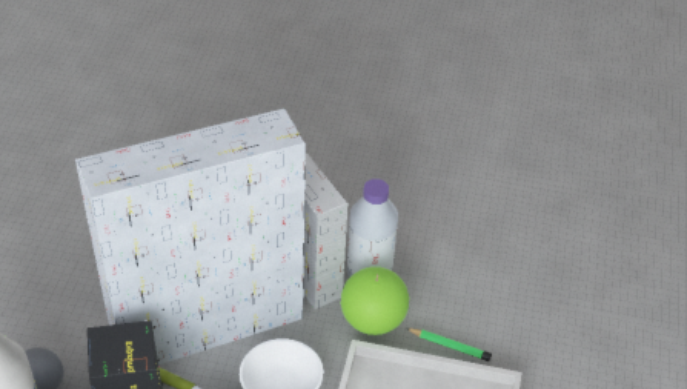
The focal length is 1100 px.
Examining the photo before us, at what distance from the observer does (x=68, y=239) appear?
1437 millimetres

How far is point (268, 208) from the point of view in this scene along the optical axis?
1192 mm

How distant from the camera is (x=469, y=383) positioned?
4.257ft

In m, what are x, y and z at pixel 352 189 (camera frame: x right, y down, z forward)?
(0.013, -0.006, 1.517)

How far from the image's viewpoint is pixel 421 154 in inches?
61.84

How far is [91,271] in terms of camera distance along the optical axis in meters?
1.40

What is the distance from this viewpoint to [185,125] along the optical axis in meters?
1.59

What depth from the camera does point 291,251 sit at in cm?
125.9

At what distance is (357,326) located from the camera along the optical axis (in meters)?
1.32

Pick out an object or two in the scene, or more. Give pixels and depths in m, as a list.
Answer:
- box [126, 380]: 1.157 m
- bottle [372, 229]: 1.321 m

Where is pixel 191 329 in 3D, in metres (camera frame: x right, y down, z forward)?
(-0.175, 0.157, 1.285)
